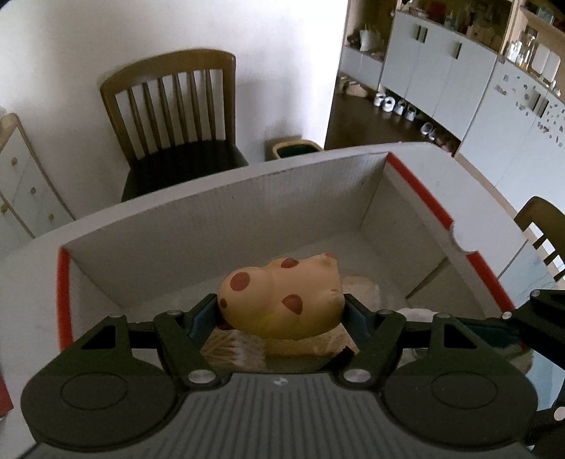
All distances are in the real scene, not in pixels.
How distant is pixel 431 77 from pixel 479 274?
2.190m

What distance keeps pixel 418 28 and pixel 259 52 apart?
1.652 m

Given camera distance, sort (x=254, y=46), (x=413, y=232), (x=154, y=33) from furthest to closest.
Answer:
(x=254, y=46) > (x=154, y=33) > (x=413, y=232)

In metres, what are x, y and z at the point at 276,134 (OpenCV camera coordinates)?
(-0.011, -0.460, 1.156)

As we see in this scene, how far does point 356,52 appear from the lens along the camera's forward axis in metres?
2.127

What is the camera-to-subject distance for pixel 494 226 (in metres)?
0.318

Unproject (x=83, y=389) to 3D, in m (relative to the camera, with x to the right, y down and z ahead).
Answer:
(-0.049, 0.039, 0.044)

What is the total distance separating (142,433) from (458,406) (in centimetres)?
6.8

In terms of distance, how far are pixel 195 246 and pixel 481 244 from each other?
1.193 feet

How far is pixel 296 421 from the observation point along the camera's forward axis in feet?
0.145

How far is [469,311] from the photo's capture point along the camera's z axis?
0.545ft

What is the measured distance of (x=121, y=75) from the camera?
23.62 inches

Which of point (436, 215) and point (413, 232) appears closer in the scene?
point (436, 215)

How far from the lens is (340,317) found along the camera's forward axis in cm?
13.0

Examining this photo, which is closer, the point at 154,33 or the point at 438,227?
the point at 438,227

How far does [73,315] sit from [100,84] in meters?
0.858

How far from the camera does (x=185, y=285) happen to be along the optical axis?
0.233 m

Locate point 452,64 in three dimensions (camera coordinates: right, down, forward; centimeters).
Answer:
(128.8, -126.1, 133.3)

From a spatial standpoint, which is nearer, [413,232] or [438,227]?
[438,227]

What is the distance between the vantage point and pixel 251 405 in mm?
49

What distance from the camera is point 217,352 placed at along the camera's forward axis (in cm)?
16.9

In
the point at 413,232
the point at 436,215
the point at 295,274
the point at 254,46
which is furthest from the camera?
the point at 254,46

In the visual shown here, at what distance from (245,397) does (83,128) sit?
1.012 m
